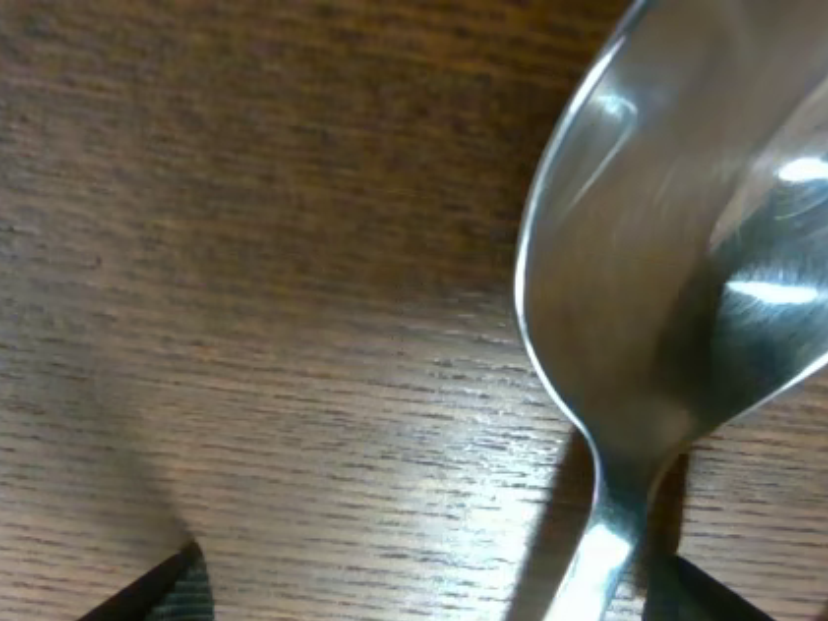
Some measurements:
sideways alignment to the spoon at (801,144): 3.8 centimetres to the right
